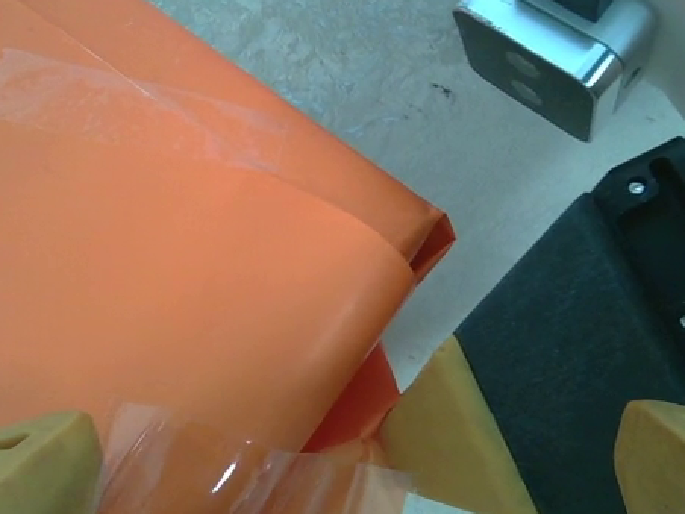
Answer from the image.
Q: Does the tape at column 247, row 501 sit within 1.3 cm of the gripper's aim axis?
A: No.
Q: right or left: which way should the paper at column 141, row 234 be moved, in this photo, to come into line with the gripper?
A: right
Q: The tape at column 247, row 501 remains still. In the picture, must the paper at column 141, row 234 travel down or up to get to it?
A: down
